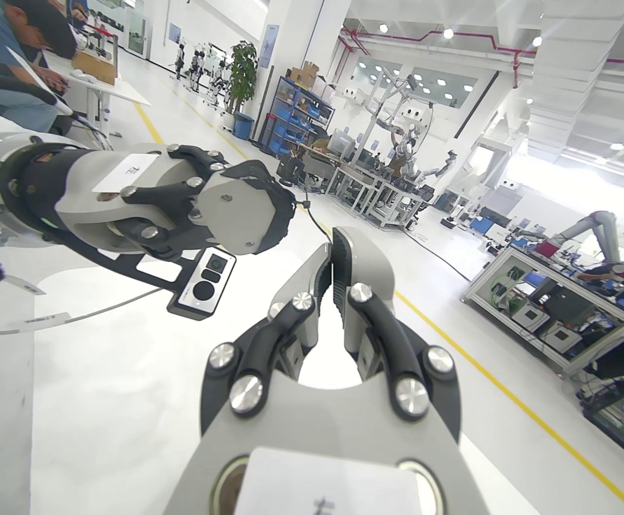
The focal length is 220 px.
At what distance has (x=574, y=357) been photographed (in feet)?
7.624

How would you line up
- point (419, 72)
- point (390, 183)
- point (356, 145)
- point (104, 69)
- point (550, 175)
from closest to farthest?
point (104, 69)
point (390, 183)
point (356, 145)
point (550, 175)
point (419, 72)

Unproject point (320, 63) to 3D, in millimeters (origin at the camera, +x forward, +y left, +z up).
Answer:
(4632, 227, 3782)

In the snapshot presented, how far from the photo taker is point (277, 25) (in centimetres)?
415.9

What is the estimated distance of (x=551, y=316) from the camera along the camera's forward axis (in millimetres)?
2523

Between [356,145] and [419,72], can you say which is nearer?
[356,145]

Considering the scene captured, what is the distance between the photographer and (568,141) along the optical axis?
15.587 ft

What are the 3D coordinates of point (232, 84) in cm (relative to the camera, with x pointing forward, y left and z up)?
(471.6, 213.7, 340.4)

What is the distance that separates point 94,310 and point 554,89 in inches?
241.10

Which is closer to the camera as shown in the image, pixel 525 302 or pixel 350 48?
pixel 525 302

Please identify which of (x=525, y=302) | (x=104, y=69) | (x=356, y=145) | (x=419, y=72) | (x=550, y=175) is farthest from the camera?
(x=419, y=72)

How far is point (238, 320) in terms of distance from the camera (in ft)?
1.648

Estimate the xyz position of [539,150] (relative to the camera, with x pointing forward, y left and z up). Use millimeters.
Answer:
(5243, -5042, 2180)

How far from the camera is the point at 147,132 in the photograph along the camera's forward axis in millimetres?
2877

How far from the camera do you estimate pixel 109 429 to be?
0.932ft

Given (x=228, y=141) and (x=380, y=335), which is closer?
(x=380, y=335)

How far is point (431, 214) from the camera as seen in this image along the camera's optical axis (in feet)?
21.688

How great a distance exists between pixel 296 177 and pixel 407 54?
5.288 meters

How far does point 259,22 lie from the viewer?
18.827ft

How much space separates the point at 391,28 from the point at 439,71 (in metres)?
1.844

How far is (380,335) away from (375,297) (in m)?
0.015

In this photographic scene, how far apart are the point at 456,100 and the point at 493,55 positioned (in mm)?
1113
